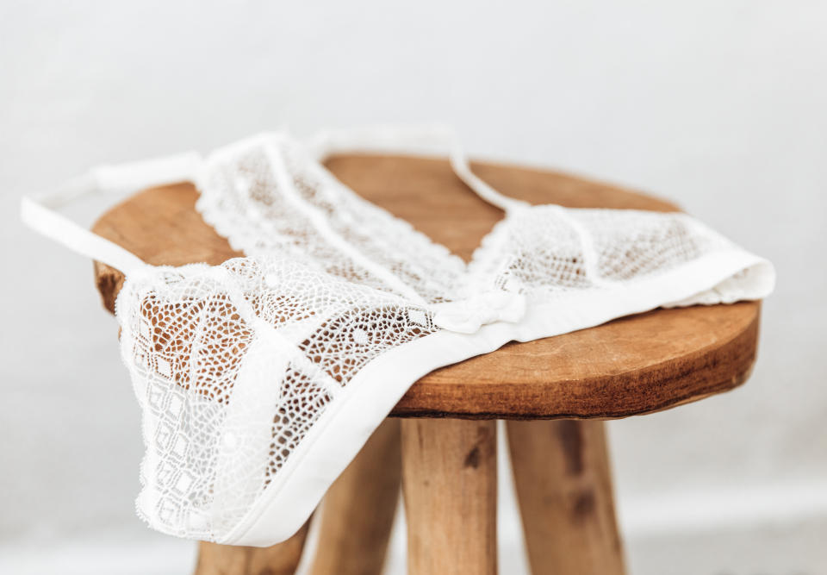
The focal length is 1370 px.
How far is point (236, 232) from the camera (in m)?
0.819
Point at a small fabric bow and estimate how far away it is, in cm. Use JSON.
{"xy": [479, 311], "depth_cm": 67.3}
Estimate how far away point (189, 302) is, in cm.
67.5
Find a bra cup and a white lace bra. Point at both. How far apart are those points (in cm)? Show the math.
Bra cup: pixel (248, 429), depth: about 62.5 cm
White lace bra: pixel (348, 315), depth: about 65.9 cm
Gap across the image: about 6.8 cm
Depth gap = 65.9 - 62.5 = 3.4 cm
Distance = sqrt(gap across the image^2 + depth gap^2) = sqrt(6.8^2 + 3.4^2) = 7.6 cm
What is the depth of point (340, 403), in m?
0.623
